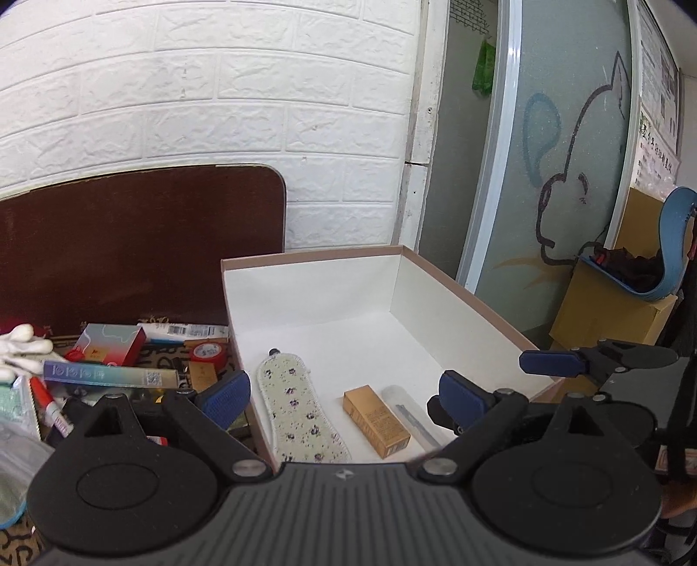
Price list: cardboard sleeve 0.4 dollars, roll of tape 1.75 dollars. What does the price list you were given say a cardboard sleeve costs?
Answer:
0.4 dollars
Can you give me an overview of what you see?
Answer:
I see an open box with a few items inside, and a cluttered pile of small objects on a patterned surface to its left. Behind them are a dark brown board and a white brick-patterned wall, with a frosted glass panel and a chair to the right. Dark gripper parts with blue pads are in the foreground.
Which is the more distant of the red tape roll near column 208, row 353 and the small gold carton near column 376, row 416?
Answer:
the red tape roll
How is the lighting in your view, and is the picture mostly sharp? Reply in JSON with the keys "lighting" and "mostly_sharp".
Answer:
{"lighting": "bright", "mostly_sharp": true}
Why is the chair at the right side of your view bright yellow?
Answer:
The chair at the right is blue, not yellow.
